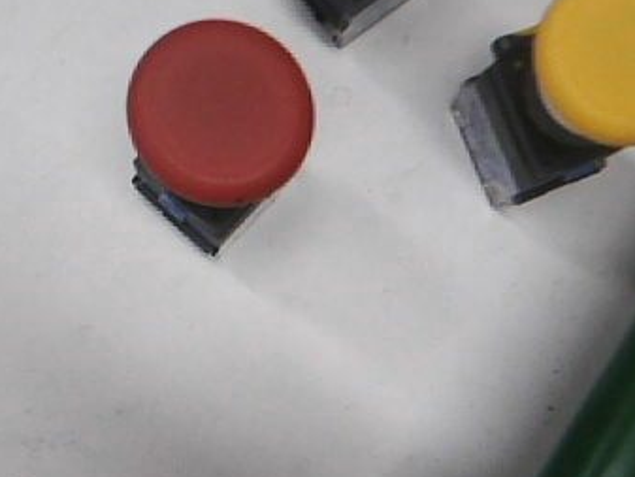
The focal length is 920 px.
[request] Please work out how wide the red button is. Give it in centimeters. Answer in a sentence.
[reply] The red button measures 3.7 cm across.
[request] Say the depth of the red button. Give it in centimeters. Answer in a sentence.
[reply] The red button is at a depth of 18.7 cm.
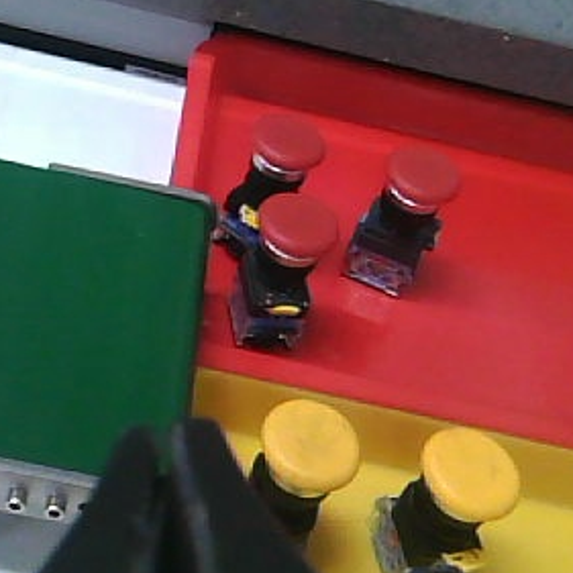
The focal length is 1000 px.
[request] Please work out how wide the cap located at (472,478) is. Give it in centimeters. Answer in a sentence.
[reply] The cap located at (472,478) measures 3.7 cm across.
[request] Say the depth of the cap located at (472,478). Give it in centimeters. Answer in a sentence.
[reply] The cap located at (472,478) is at a depth of 37.8 cm.
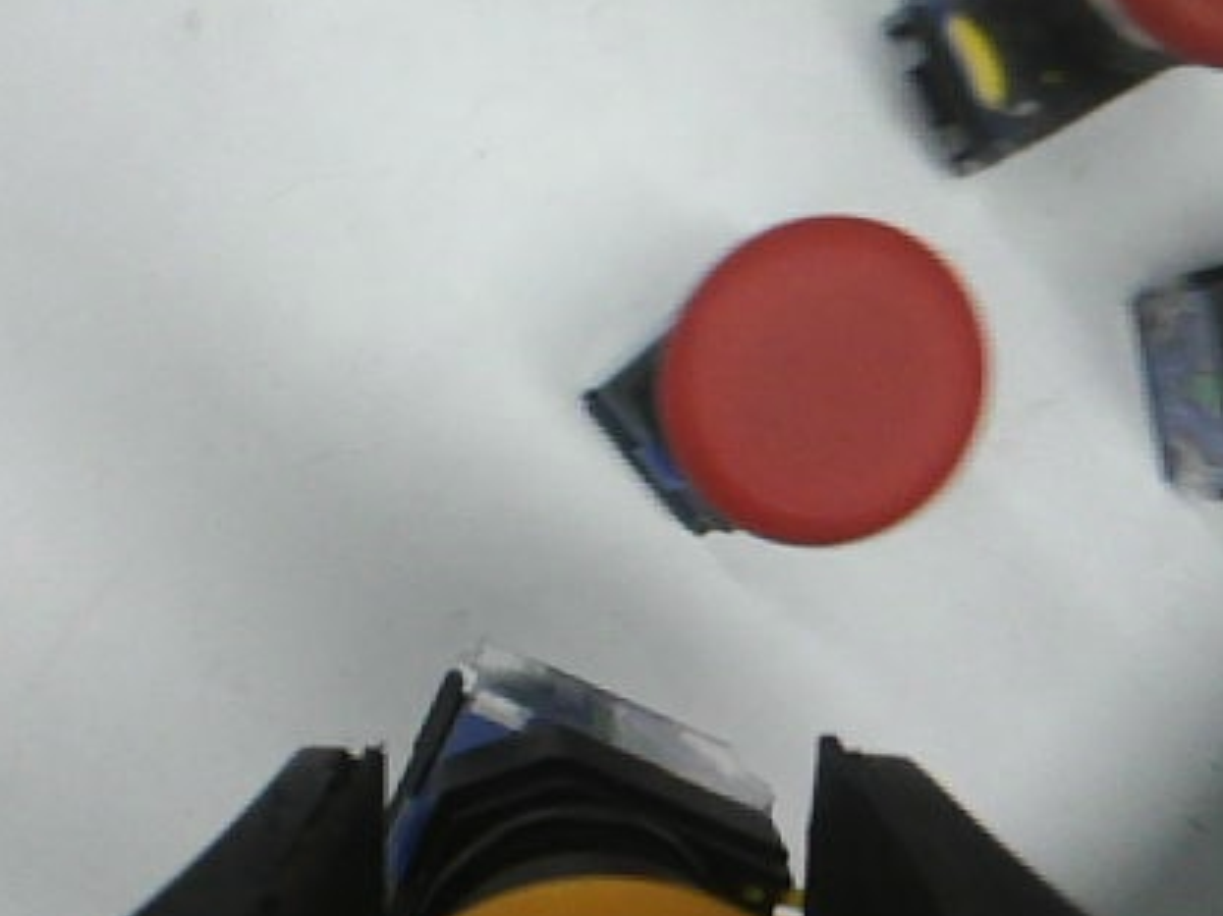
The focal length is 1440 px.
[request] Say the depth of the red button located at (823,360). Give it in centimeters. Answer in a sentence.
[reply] The red button located at (823,360) is at a depth of 15.8 cm.
